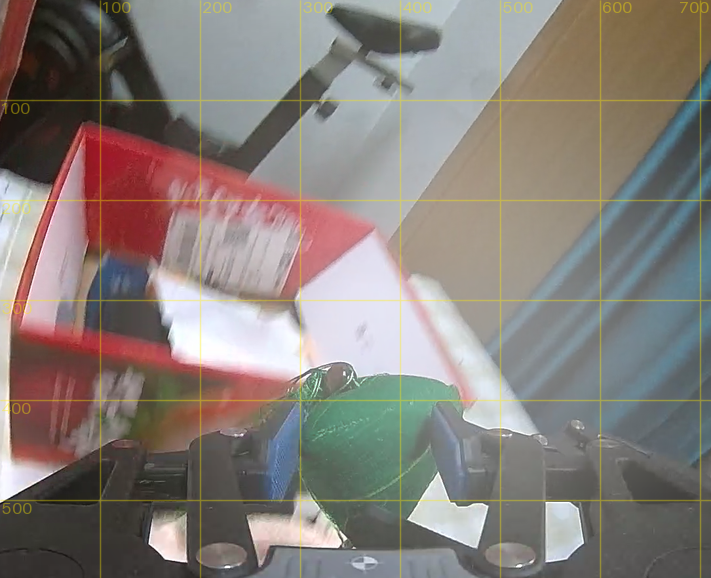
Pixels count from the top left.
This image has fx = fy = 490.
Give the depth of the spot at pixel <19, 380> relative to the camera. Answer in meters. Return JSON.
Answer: {"result_m": 0.207}
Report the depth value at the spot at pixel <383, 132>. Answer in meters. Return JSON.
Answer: {"result_m": 1.310}
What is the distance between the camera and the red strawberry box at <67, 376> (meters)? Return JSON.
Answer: {"result_m": 0.215}
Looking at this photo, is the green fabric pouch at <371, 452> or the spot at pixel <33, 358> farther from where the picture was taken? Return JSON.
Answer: {"result": "spot at pixel <33, 358>"}
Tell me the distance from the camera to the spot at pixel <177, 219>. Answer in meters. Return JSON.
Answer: {"result_m": 0.424}
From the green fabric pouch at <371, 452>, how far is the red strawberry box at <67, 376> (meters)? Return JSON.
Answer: {"result_m": 0.169}
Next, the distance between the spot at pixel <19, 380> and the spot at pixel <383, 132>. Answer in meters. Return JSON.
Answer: {"result_m": 1.227}
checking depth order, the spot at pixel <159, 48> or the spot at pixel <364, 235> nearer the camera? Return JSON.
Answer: {"result": "spot at pixel <364, 235>"}
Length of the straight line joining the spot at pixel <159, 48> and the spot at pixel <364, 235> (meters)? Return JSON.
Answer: {"result_m": 1.019}
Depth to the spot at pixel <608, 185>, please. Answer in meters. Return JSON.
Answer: {"result_m": 0.838}
